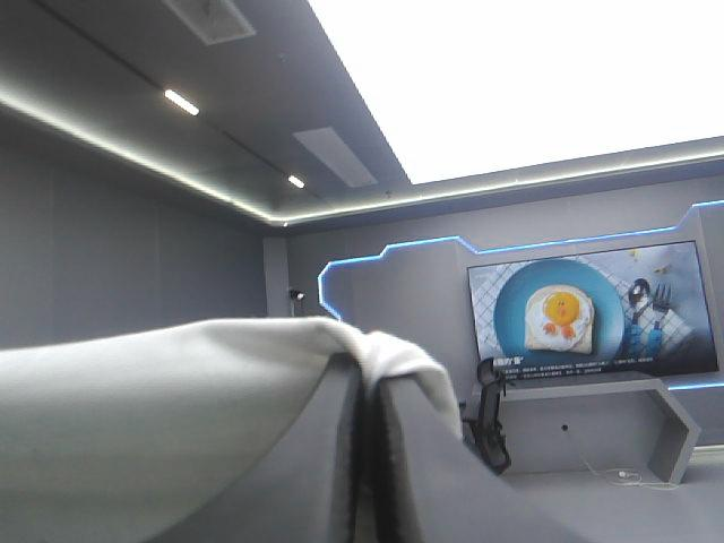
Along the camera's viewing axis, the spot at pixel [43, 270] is 3.00 m out.
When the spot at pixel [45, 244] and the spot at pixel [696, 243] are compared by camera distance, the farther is the spot at pixel [696, 243].
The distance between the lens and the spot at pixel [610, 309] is 4.97 m.
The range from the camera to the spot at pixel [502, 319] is 5.21 m.
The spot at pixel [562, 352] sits 5.04 m from the camera.
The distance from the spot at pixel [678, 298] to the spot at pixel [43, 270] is 4.77 m.
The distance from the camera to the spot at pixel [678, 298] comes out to 4.82 m.
